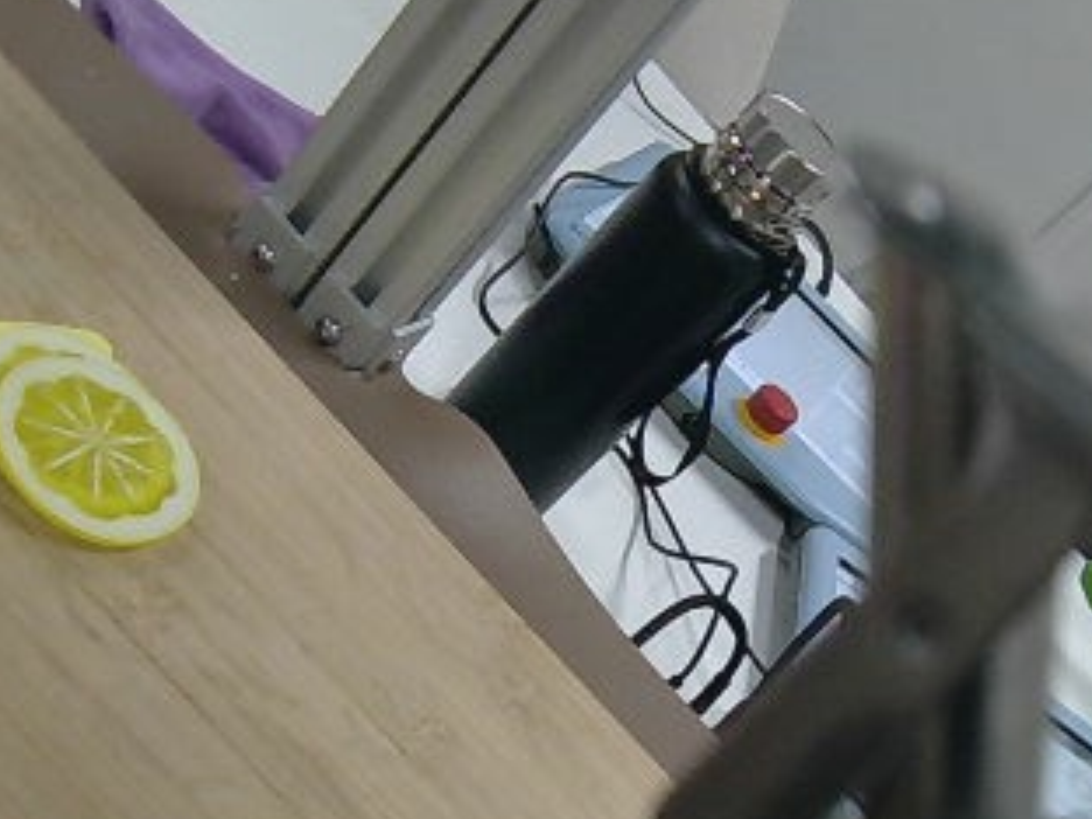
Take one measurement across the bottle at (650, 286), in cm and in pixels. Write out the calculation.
Real size: about 7.0 cm
Opposite edges: (600, 229), (711, 355)
Size in pixels = sqrt((711 - 600)^2 + (355 - 229)^2) = 168 px
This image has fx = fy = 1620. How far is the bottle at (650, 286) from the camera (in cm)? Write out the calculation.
Distance from the camera = focal length * real size / size in pixels = 1620 * 7.0 / 168 = 67.5 cm
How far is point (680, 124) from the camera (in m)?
1.178
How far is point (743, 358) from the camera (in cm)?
96.5
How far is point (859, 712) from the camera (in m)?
0.152
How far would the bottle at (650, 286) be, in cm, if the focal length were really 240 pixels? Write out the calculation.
Distance from the camera = focal length * real size / size in pixels = 240 * 7.0 / 168 = 10.0 cm
